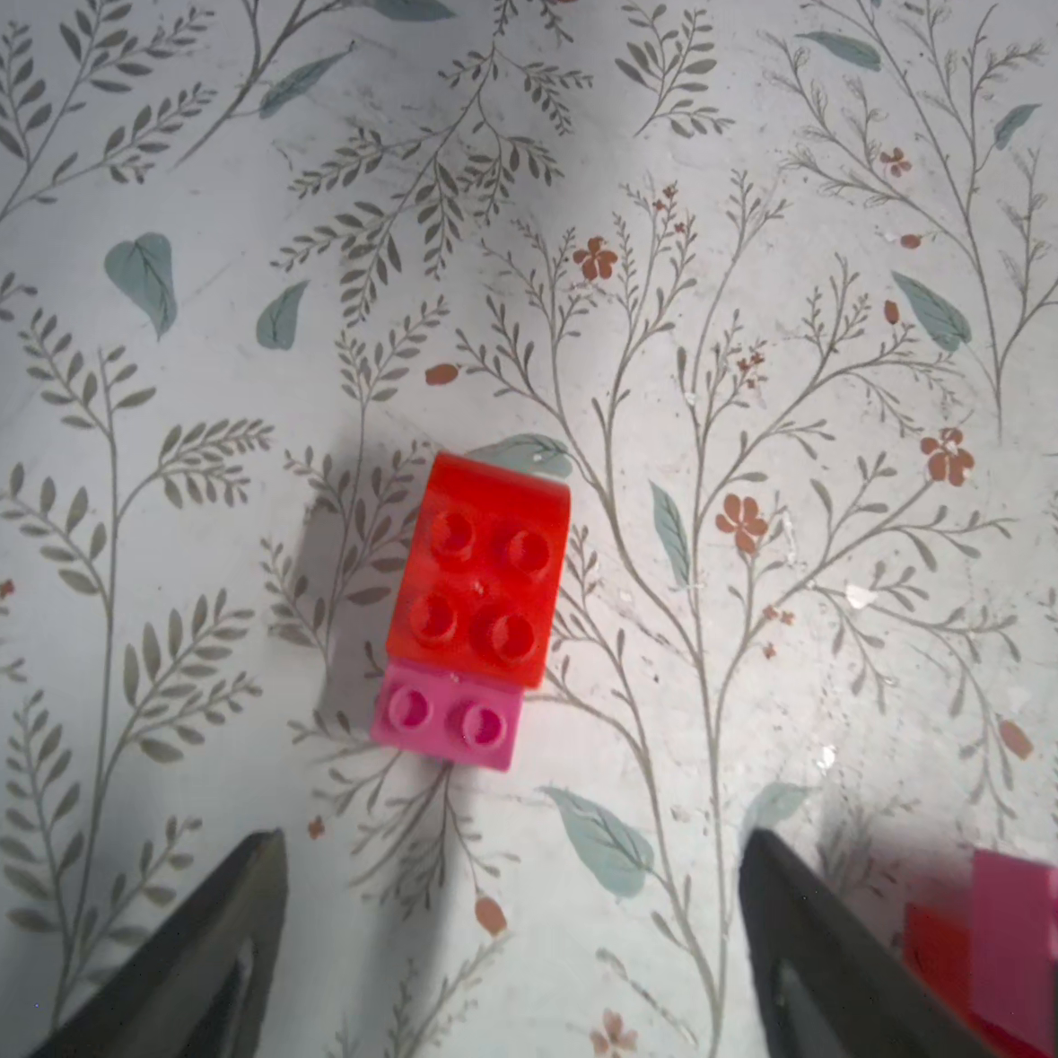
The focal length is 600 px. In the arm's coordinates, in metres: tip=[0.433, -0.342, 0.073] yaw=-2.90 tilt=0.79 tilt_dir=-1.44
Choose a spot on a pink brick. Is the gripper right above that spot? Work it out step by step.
Pink brick: pixel (1048, 913)
Going straight down, the gripper lands at: (480, 813)
Gap right in the image ≈ 0.116 m
Gap up in the image ≈ -0.016 m
Image right, in the arm's axes = (cos(yaw), sin(yaw)) = (cos(-2.90), sin(-2.90)) = (-0.971, -0.239)
Image up, in the arm's axes = (-sin(yaw), cos(yaw)) = (0.239, -0.971)
Move = gap right × image right + gap up × image up = 0.116 × (-0.971, -0.239) + (-0.016) × (0.239, -0.971) = (-0.116, -0.012) m
New position = tip + move = (0.433, -0.342) + (-0.116, -0.012) = (0.317, -0.354) m
Distance to move = √((-0.116)² + (-0.012)²) = 0.117 m
Lined up (within 0.02 m)? 0.117 ≥ 0.02, so no
